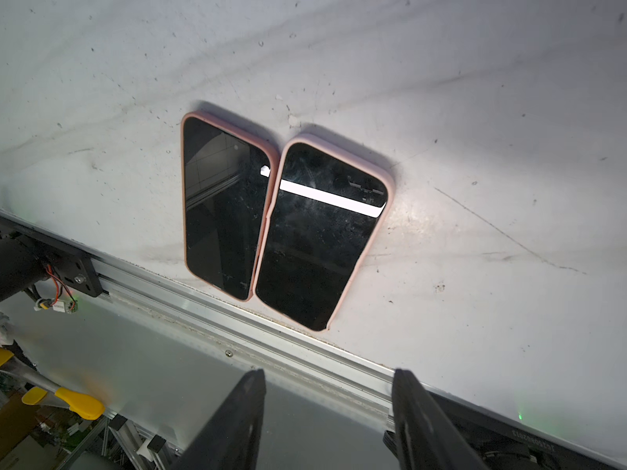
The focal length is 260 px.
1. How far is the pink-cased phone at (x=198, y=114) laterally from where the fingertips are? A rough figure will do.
Left: 9 centimeters.
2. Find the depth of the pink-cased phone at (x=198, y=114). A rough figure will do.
18 centimeters.
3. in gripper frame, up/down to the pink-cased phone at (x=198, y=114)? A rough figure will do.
Up: 8 centimeters.
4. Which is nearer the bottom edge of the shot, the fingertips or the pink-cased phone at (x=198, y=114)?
The fingertips.
